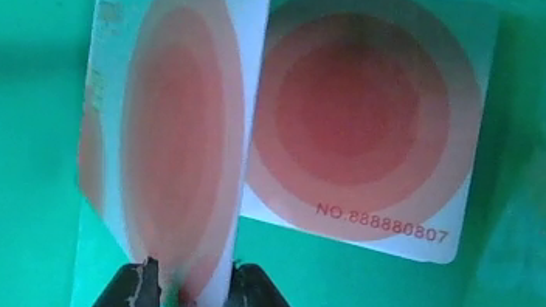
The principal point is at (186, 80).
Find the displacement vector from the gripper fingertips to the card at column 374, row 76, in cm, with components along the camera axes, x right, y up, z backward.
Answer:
(3.8, 3.5, -3.1)
